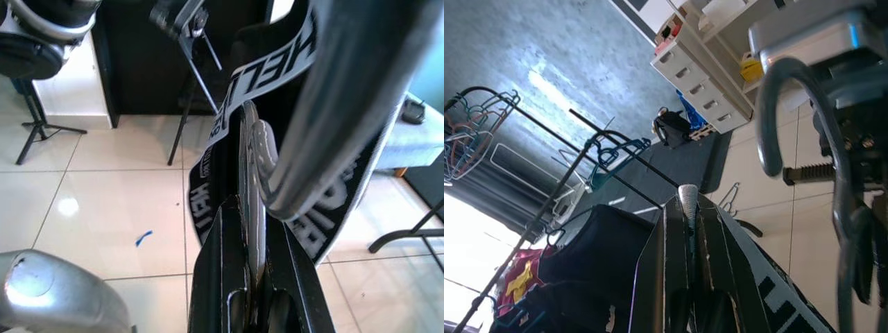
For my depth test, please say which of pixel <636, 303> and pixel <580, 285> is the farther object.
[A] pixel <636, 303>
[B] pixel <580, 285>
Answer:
B
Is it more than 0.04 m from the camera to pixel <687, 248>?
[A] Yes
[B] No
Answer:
A
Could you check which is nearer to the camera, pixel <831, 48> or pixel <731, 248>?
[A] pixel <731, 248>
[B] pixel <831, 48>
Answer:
A
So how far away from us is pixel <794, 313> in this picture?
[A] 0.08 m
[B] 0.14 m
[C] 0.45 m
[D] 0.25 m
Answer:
A
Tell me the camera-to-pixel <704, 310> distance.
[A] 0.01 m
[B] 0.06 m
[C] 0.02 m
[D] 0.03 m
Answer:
B
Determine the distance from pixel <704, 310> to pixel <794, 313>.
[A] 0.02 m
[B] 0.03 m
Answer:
B
